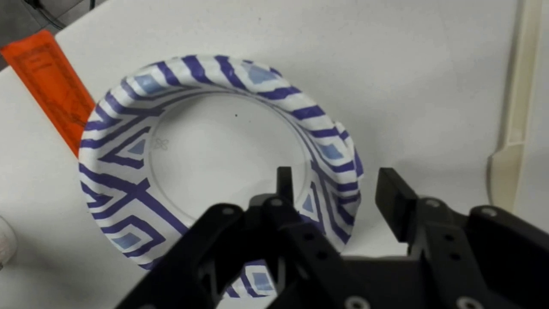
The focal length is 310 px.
**Depth estimate for the wooden stirrer at (x=517, y=116), please.**
18.0 centimetres

**What's the 3D distance the spot at pixel (x=322, y=279) to the wooden stirrer at (x=517, y=116)?**
17.2 centimetres

**What's the camera depth reading for the spot at pixel (x=82, y=292)?**
27.1 centimetres

**What's the distance from my viewpoint to the spot at pixel (x=376, y=71)?**
17.2 centimetres

**the spot at pixel (x=97, y=70) further than 8.4 centimetres from cam
True or false?**
true

